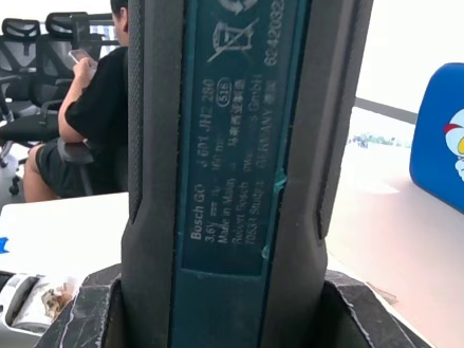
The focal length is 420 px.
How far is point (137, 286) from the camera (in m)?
0.070
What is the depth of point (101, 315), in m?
0.067
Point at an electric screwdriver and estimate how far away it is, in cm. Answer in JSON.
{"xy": [240, 120], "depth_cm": 5.7}
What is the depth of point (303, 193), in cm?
6.0
